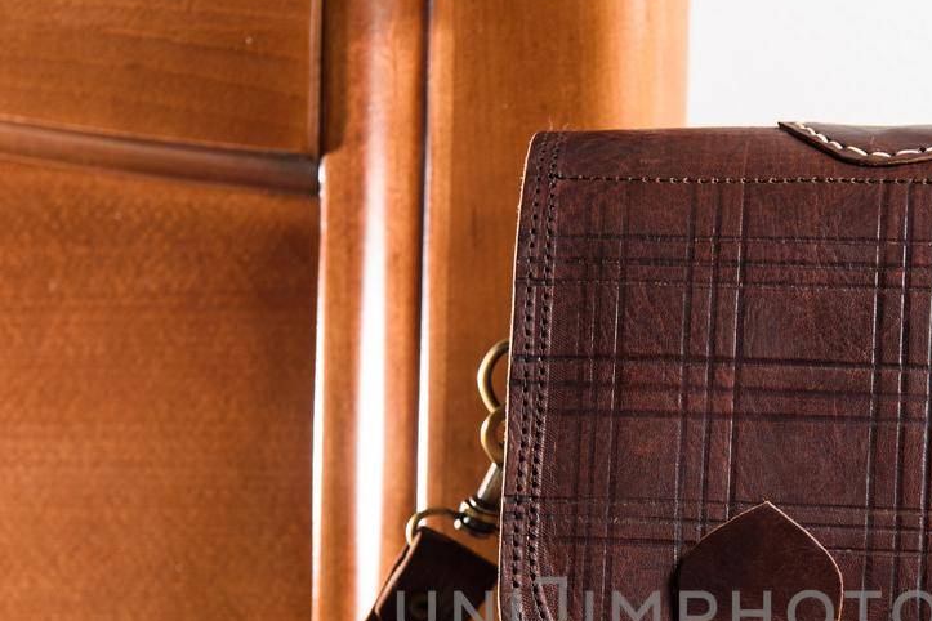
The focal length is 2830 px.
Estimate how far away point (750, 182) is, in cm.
86.5
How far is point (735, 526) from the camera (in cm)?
82.8
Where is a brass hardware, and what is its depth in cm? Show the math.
Pixel: (491, 449)
Edge pixels: (462, 530), (509, 345)
Apparent span = √((509 − 462)² + (530 − 345)²) = 191 px
Real span ≈ 6.2 cm
Distance = focal length × real span / apparent span = 2830 × 6.2 / 191 = 91.9 cm
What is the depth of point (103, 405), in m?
1.016
